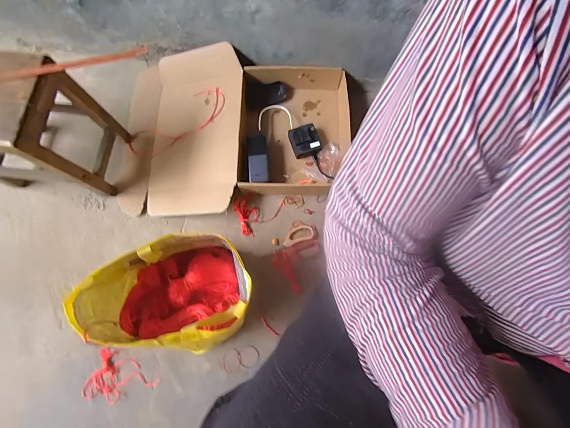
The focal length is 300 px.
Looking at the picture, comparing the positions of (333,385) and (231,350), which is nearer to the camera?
(333,385)

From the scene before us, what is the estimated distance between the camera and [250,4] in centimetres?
63.6

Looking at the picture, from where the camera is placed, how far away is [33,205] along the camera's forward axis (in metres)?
0.776

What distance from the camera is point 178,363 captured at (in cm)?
67.6

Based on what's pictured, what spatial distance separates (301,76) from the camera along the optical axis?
793 millimetres

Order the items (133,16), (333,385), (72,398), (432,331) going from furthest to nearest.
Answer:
1. (133,16)
2. (72,398)
3. (333,385)
4. (432,331)

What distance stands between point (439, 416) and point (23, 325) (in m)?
0.874

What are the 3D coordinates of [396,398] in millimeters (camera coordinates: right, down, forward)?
(85, 141, 225)

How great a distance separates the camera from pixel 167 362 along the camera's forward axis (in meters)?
0.674

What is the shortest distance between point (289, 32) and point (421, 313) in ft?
2.245

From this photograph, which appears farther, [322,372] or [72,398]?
[72,398]

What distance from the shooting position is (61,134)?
814 millimetres

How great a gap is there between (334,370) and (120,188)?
751mm

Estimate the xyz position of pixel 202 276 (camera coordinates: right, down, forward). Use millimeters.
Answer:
(-169, 129, 608)

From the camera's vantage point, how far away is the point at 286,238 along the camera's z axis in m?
0.741

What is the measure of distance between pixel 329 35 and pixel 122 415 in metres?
0.962

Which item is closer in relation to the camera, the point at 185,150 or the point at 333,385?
the point at 333,385

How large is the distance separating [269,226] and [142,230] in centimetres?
32.4

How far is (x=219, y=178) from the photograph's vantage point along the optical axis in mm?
738

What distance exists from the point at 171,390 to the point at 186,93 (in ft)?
2.378

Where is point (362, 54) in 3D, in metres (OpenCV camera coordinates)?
(0.190, -0.390, 0.724)

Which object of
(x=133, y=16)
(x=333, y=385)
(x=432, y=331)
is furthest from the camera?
(x=133, y=16)

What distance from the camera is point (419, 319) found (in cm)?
22.4
